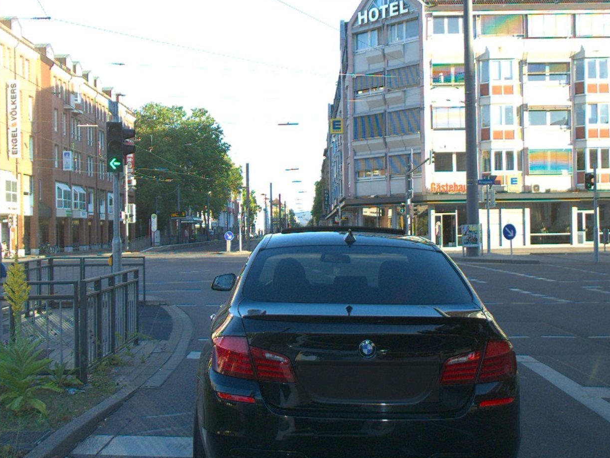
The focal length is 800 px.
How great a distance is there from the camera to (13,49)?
210ft

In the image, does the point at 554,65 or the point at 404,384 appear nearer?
the point at 404,384

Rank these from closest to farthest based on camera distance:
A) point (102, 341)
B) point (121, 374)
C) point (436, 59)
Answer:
point (102, 341) < point (121, 374) < point (436, 59)

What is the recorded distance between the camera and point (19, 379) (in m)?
6.31

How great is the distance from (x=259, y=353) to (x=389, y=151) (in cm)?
5577

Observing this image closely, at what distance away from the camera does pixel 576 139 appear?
5775 cm

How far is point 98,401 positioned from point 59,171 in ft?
238

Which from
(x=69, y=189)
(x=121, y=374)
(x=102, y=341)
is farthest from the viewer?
(x=69, y=189)

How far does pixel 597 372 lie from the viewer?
8.52 meters

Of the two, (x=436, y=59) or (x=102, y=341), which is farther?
(x=436, y=59)

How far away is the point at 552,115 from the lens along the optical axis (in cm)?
6156

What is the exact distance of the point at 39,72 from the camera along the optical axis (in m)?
73.5

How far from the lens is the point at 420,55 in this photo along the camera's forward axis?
5677 cm

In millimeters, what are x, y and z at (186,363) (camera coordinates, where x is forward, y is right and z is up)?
(8865, -1314, -1421)

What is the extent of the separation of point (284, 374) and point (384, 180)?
55926 millimetres

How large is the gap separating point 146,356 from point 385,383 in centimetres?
558

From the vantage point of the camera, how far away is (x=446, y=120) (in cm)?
5698

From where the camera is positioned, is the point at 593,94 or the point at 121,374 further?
the point at 593,94

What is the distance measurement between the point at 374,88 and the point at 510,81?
1193 centimetres

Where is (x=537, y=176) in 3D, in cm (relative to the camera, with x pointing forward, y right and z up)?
(5760, 1642, 356)

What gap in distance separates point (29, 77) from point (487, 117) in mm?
38613

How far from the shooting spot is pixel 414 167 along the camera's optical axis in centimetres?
5735

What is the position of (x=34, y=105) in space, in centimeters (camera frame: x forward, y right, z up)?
(6909, -2363, 1029)
